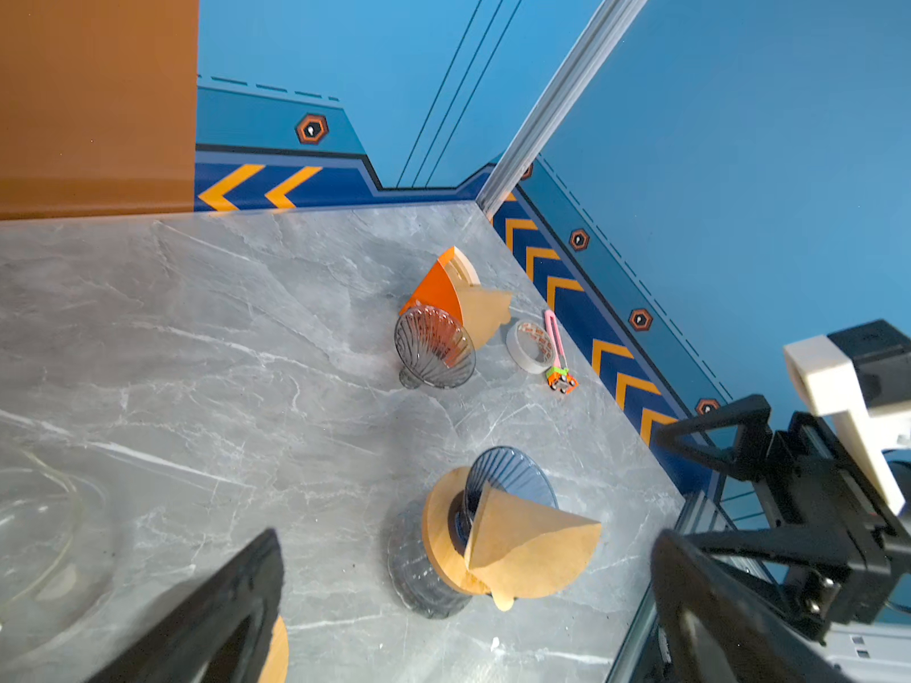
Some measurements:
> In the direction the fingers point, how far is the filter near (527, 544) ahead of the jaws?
About 4.4 in
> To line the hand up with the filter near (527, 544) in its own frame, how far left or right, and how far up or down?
Right by 1.7 in, down by 6.0 in
